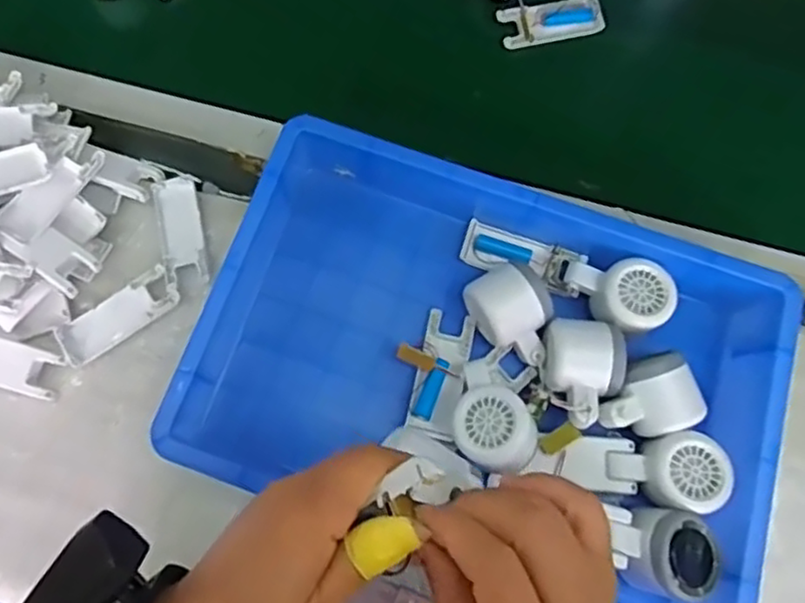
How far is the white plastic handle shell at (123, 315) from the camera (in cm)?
58.1
